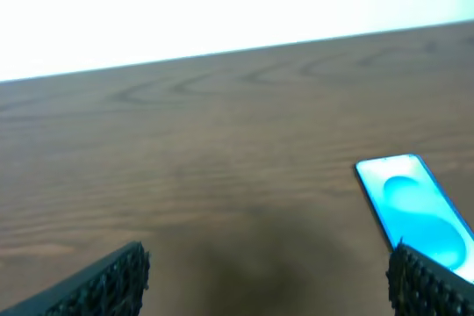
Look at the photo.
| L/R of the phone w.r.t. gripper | Right. |
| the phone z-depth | 0.264 meters. |
